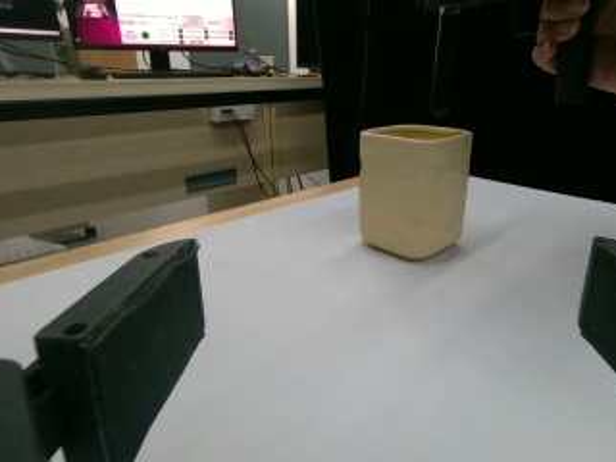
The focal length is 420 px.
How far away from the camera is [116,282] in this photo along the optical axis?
7.6cm

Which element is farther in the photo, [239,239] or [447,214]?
[239,239]

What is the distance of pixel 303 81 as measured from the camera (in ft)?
4.868

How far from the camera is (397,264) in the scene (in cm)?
36.8

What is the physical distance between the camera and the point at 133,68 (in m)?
1.903

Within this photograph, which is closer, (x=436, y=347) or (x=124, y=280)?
(x=124, y=280)

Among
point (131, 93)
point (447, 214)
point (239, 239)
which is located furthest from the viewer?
point (131, 93)

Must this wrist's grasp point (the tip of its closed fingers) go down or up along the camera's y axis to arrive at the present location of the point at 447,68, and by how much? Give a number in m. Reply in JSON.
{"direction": "up", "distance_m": 0.142}

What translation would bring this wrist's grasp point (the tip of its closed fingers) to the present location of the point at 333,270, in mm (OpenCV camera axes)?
(3, 27, 250)

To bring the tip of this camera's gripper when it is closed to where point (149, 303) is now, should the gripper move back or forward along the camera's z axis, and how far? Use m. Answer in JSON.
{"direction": "back", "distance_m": 0.038}

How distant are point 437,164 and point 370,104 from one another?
1158 mm

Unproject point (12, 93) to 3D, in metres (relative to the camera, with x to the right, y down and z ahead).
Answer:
(-0.760, -0.357, 1.147)

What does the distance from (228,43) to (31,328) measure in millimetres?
1722

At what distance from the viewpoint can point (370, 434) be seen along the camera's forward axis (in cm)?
19.8

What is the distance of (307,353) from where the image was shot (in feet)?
0.846

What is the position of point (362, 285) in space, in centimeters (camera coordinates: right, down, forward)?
(4.5, 4.4, 33.4)

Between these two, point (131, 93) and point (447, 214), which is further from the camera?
point (131, 93)

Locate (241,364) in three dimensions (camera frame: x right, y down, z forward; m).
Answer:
(-0.039, 0.079, 0.251)

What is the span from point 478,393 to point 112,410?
0.671ft

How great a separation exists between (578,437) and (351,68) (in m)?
1.384

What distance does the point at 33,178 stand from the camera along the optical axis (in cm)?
126.7

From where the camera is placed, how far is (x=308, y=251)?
402mm

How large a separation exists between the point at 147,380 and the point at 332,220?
41.4 cm

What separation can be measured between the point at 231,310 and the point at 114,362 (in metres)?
0.248

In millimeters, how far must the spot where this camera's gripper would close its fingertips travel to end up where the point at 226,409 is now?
150

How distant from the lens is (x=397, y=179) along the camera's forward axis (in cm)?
35.1

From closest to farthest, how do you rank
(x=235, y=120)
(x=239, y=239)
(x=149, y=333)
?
(x=149, y=333), (x=239, y=239), (x=235, y=120)
